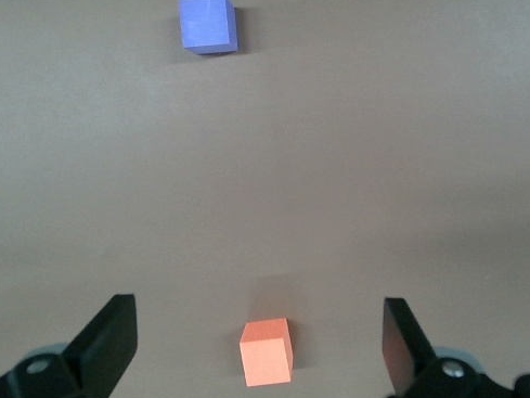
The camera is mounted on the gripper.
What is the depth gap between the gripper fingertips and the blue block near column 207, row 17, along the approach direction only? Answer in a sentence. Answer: Depth-wise, along the approach, the blue block near column 207, row 17 lies in front of the fingers by 37.4 cm.
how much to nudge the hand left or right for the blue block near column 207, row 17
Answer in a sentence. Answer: For the fingers to line up with the blue block near column 207, row 17, the hand should shift 8.8 cm left.
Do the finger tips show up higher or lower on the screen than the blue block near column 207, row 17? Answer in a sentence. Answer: The finger tips are lower in the picture.
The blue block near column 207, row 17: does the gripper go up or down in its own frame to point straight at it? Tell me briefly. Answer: Move up.
